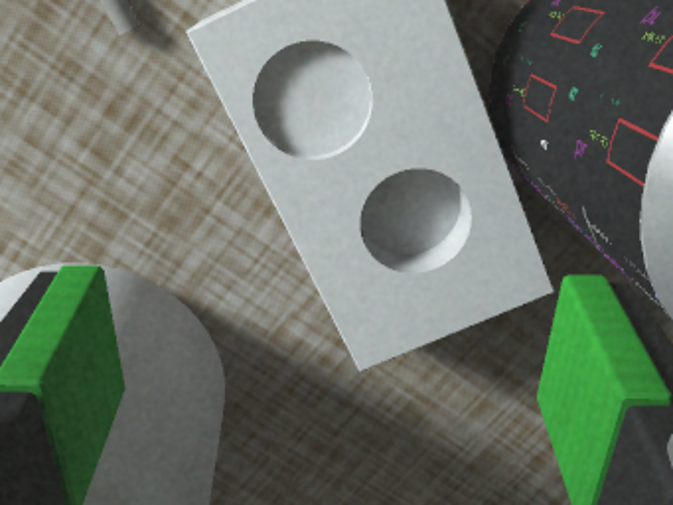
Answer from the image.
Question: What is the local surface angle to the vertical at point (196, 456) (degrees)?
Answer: 0

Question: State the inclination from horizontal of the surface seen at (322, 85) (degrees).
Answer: 0

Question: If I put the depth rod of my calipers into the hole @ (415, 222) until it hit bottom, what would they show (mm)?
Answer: 13

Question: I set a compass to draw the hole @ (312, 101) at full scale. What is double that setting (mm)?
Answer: 31

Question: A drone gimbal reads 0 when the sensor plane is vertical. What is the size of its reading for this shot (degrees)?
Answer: 67

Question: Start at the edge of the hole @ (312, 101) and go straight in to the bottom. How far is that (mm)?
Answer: 4

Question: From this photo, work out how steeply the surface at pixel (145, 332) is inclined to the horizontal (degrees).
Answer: 90

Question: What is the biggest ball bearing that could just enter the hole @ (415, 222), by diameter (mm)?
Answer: 31

